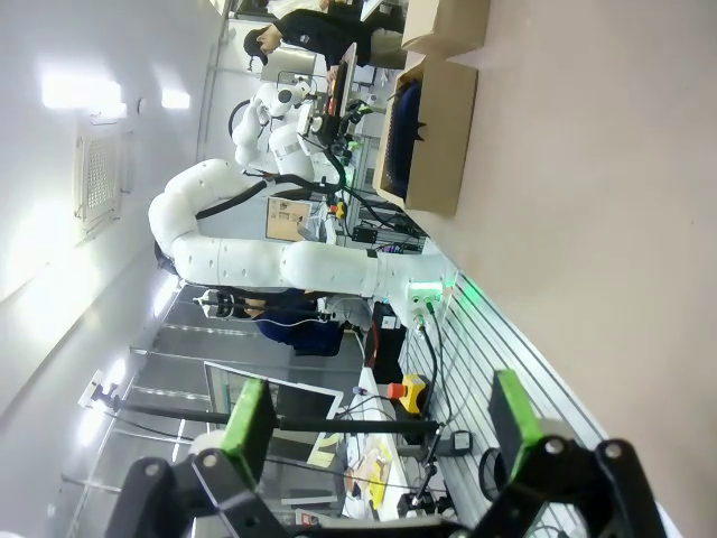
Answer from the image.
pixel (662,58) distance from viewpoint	0.7 feet
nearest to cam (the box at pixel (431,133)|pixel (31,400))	the box at pixel (431,133)
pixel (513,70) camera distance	1.5 feet
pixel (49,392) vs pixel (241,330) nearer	pixel (49,392)
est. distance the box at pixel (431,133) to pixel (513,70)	0.5 feet
